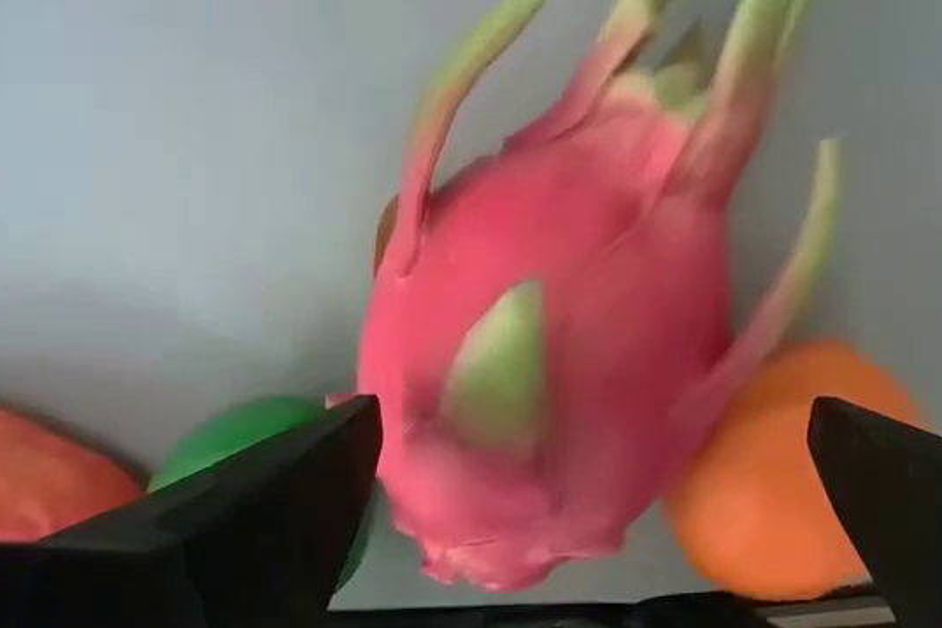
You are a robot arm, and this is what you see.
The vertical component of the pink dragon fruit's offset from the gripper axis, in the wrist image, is 1cm up.
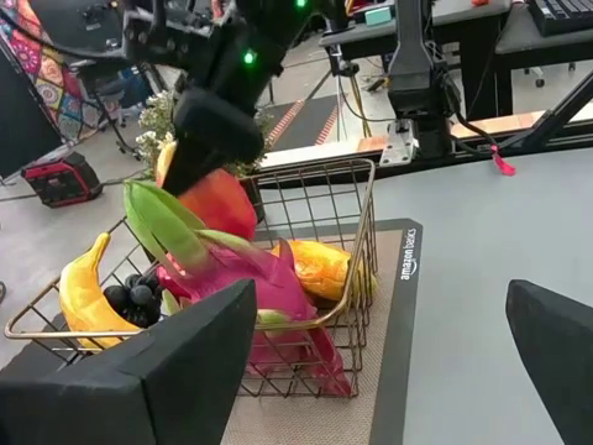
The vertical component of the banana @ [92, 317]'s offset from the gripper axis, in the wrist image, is 13cm down.
